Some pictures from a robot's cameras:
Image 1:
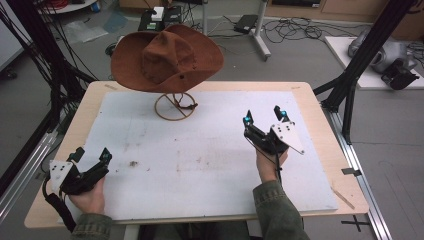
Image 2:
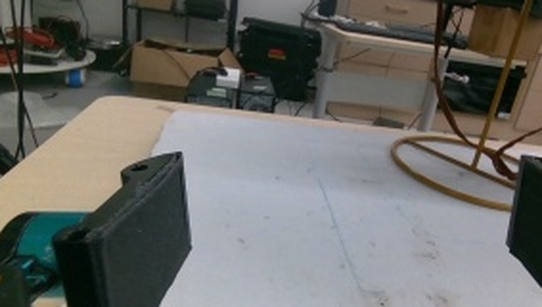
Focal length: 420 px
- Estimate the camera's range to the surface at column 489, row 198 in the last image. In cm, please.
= 33.7
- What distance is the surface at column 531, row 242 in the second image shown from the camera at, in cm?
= 9.0
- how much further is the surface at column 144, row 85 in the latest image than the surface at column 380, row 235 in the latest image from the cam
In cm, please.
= 238.4
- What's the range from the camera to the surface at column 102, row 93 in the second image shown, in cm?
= 257.7
